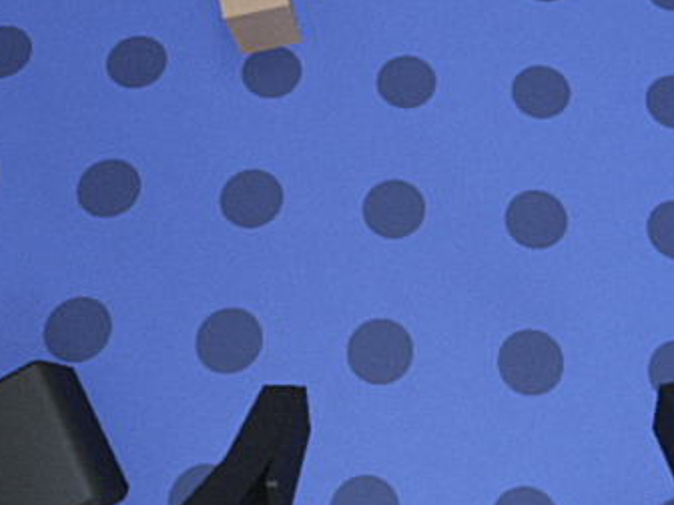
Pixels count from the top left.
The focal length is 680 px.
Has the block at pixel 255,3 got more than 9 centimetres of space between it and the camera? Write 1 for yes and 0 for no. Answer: 1
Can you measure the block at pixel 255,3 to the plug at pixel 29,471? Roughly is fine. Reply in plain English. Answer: That's roughly 14 centimetres.
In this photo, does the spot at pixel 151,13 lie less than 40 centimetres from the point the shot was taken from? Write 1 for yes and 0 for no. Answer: 1
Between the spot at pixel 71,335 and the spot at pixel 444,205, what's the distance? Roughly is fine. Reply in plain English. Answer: Straight line: 11 centimetres.
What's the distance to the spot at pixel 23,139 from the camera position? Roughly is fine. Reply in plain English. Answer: Maybe 22 centimetres.
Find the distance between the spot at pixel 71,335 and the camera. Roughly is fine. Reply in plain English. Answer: The spot at pixel 71,335 sits about 20 centimetres away.
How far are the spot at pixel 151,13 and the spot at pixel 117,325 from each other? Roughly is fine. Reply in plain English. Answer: About 10 centimetres, straight-line.
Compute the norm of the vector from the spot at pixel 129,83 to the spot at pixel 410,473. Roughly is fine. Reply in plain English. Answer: I get 15 centimetres.
